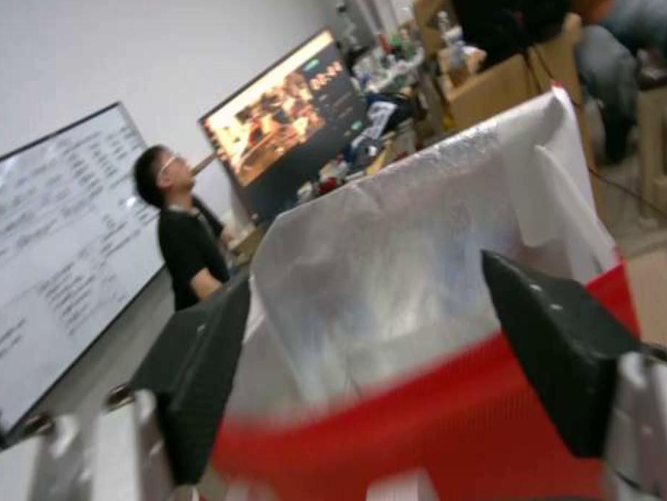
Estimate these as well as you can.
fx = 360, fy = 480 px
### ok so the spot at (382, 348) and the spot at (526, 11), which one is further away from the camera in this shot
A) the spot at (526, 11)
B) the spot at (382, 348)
A) the spot at (526, 11)

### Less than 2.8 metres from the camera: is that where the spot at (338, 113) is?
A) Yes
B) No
A) Yes

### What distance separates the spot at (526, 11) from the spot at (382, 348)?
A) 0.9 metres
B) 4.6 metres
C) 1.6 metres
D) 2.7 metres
C) 1.6 metres

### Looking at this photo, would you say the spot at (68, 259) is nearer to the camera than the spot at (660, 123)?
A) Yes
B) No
B) No

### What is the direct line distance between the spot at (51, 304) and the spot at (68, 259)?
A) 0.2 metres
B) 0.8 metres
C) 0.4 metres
A) 0.2 metres

